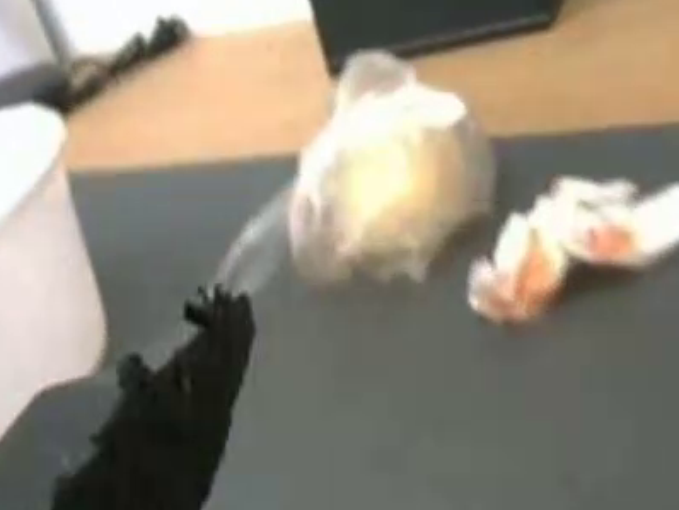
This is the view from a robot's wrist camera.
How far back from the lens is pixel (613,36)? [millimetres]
about 612 millimetres
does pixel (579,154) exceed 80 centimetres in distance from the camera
no
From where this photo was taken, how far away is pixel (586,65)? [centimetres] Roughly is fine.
about 59 centimetres
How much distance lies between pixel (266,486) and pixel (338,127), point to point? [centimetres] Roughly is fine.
about 17 centimetres
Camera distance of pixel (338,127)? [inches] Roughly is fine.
about 18 inches
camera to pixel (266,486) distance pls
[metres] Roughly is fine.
about 0.34 metres
